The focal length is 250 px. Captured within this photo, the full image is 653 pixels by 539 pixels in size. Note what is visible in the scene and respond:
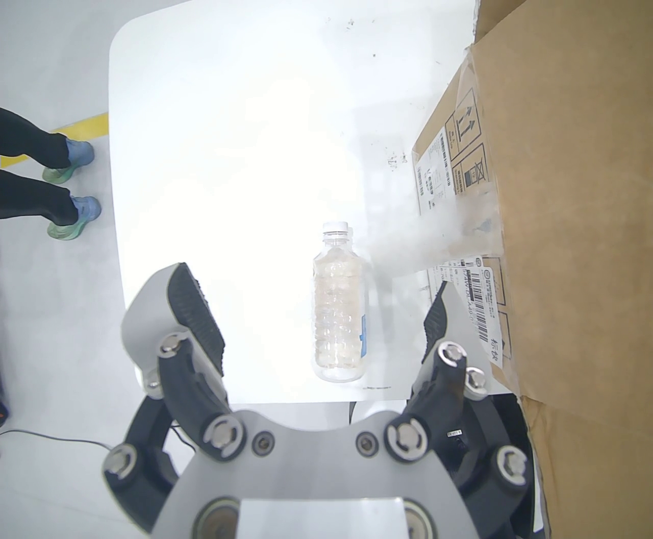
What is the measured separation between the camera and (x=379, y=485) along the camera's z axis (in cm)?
5.1

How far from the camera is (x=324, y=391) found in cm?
33.1

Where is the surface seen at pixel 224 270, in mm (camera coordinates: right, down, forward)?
(-129, -1, 336)

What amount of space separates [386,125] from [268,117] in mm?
155

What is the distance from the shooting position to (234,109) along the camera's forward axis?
321 mm

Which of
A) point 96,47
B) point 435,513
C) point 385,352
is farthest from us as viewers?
point 96,47

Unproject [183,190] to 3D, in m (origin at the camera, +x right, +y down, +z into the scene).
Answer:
(-0.187, -0.113, 0.335)

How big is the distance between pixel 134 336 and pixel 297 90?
348 millimetres

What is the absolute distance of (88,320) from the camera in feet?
3.485

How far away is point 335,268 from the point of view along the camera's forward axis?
25.6 cm

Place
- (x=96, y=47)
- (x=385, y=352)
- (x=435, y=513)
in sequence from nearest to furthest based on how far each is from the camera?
(x=435, y=513) → (x=385, y=352) → (x=96, y=47)

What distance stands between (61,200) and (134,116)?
95.5 cm

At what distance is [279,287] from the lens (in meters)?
0.330

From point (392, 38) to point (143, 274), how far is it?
0.468 m

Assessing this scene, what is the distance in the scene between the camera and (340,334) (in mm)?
249

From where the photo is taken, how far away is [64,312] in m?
1.072

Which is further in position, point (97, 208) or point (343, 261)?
point (97, 208)

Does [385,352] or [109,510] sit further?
[109,510]

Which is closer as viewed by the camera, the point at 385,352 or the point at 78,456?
the point at 385,352

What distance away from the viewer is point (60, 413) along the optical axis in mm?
1094

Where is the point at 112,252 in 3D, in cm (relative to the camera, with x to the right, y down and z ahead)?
(-90.6, -8.0, 103.5)

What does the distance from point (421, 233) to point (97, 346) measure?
142.9 cm

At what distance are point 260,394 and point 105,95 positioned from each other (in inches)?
56.88
